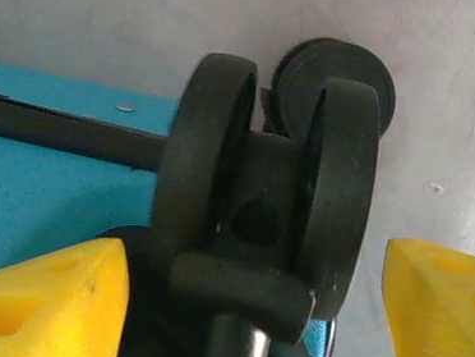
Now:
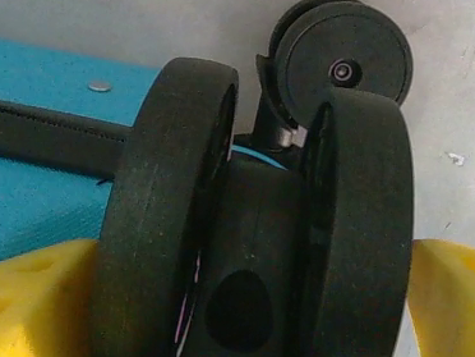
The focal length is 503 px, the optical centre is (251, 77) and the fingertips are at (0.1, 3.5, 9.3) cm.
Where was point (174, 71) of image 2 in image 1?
[208, 61]
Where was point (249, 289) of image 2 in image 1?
[262, 211]
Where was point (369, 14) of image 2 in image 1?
[358, 51]
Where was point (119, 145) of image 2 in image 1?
[147, 141]
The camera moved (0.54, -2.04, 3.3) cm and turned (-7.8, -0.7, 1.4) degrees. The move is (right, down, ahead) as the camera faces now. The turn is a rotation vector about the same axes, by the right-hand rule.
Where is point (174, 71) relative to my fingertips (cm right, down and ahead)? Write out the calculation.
In image 1: (208, 61)
Lens distortion: small
Corrected for the turn = (208, 61) rotated by (7.8, 0.7, -1.4) degrees = (212, -7)
Disparity in y = -7 - 71 = -78 px
Pixels from centre = -7 - 77 = -84 px
Depth = (focal length × move down - pixels from centre × move ahead) / disparity = (503 × (-2.04) - (-84) × 3.3) / (-78) = (-1026.12 - (-277.2)) / (-78) = -748.92 / (-78) = 9.6 cm
Right of the camera = (x - centre x) × depth / focal length = (174 - 251) × 9.6 / 503 = -1.5 cm
Down from the camera = (y - centre y) × depth / focal length = (71 - 77) × 9.6 / 503 = -0.1 cm
Offset = (right, down, depth) - fingertips = (-1.5, -0.1, 9.6) - (0.1, 3.5, 9.3) = (-1.6, -3.6, 0.3) cm
Between the fingers? no
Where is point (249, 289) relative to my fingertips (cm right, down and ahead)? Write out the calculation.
In image 1: (262, 211)
Lens distortion: small
Corrected for the turn = (262, 211) rotated by (7.8, 0.7, -1.4) degrees = (270, 139)
Disparity in y = 139 - 289 = -150 px
Pixels from centre = 139 - 77 = 62 px
Depth = (focal length × move down - pixels from centre × move ahead) / disparity = (503 × (-2.04) - 62 × 3.3) / (-150) = (-1026.12 - 204.6) / (-150) = -1230.72 / (-150) = 8.2 cm
Right of the camera = (x - centre x) × depth / focal length = (249 - 251) × 8.2 / 503 = 0.0 cm
Down from the camera = (y - centre y) × depth / focal length = (289 - 77) × 8.2 / 503 = 3.5 cm
Offset = (right, down, depth) - fingertips = (0.0, 3.5, 8.2) - (0.1, 3.5, 9.3) = (-0.1, 0.0, -1.1) cm
Between the fingers? yes
